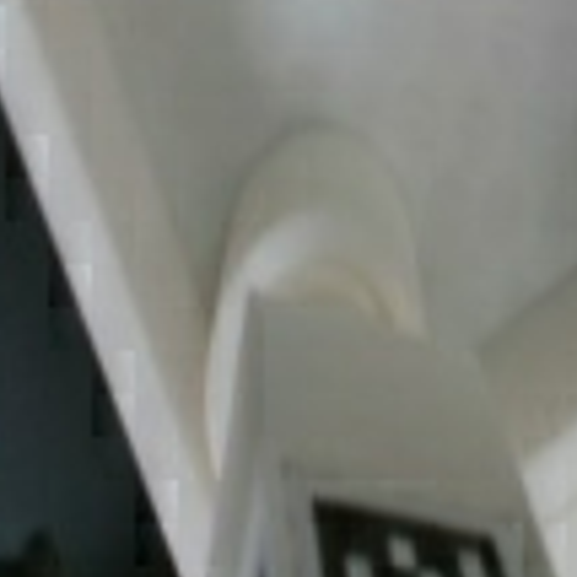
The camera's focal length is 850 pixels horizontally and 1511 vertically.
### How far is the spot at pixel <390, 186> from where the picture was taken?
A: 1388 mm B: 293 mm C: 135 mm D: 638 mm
C

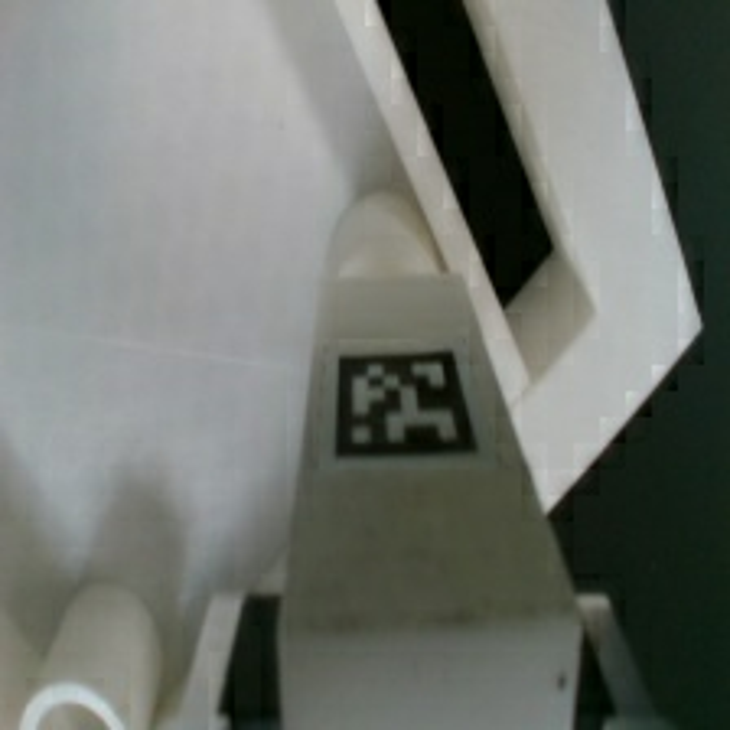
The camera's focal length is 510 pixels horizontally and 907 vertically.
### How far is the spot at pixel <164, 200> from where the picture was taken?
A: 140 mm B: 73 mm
A

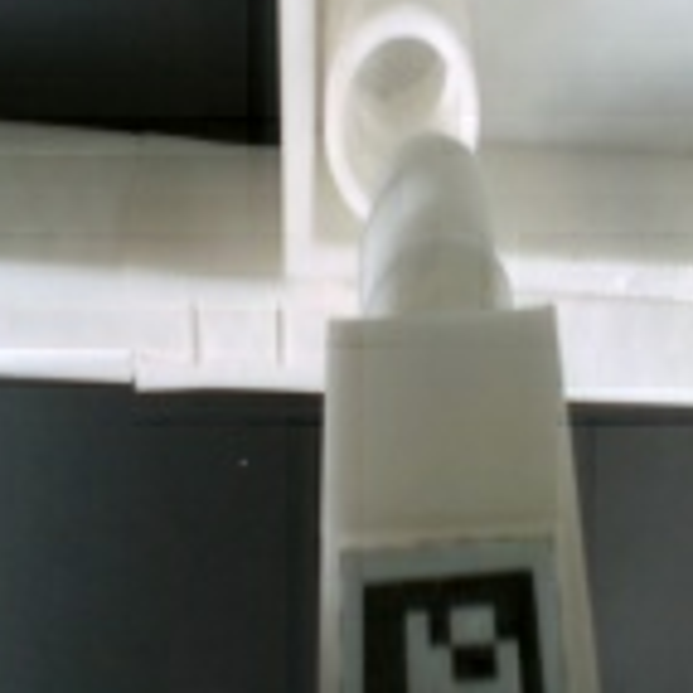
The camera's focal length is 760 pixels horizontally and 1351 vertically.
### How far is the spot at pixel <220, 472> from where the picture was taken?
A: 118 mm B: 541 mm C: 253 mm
C

